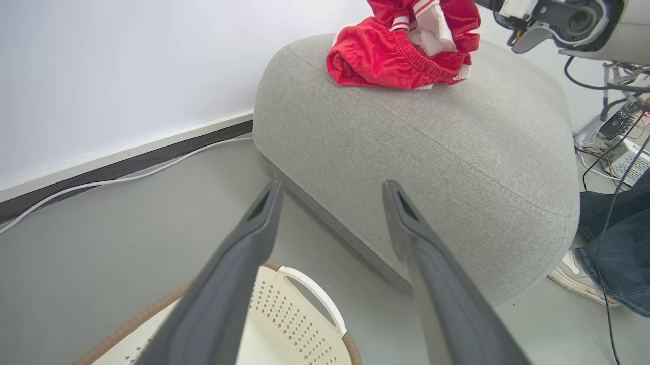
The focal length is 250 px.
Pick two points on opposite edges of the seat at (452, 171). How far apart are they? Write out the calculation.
Real span: about 49.5 cm
Edge pixels: (265, 164), (578, 176)
Span in pixels = sqrt((578 - 265)^2 + (176 - 164)^2) = 313 px
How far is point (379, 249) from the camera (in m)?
0.386
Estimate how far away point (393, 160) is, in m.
0.322
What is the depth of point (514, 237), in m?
0.269
